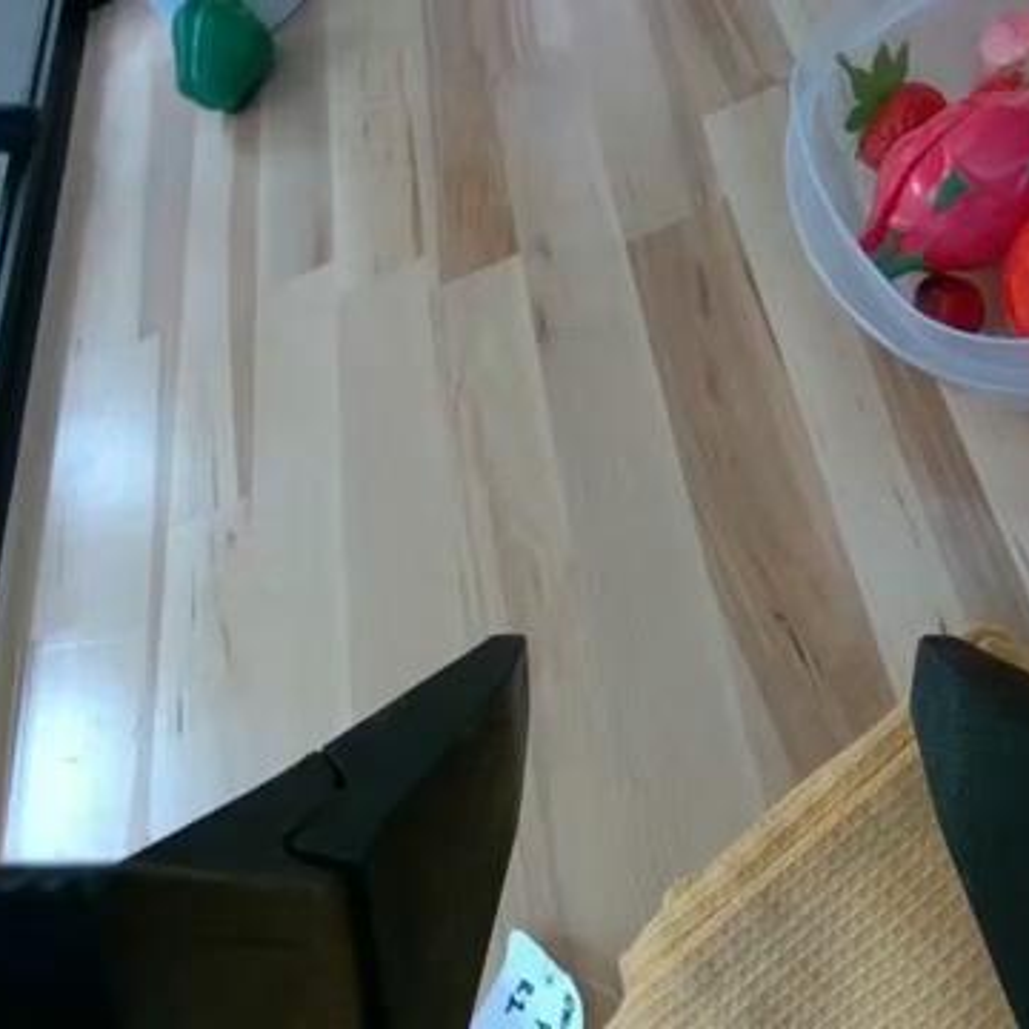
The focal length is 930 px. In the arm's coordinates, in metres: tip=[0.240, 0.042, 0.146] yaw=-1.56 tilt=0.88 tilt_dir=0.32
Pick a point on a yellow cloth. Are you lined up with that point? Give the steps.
Yellow cloth: pixel (867, 901)
Where the gripper would land if it went straight down: (891, 834)
Error right in the image ≈ -0.008 m
Error up in the image ≈ -0.014 m
Image right, in the arm's axes = (cos(yaw), sin(yaw)) = (cos(-1.56), sin(-1.56)) = (0.011, -1.000)
Image up, in the arm's axes = (-sin(yaw), cos(yaw)) = (1.000, 0.011)
Move = error right × image right + error up × image up = -0.008 × (0.011, -1.000) + (-0.014) × (1.000, 0.011) = (-0.014, 0.008) m
New position = tip + move = (0.240, 0.042) + (-0.014, 0.008) = (0.226, 0.050) m
Distance to move = √((-0.014)² + 0.008²) = 0.016 m
Lined up (within 0.02 m)? 0.016 < 0.02, so yes
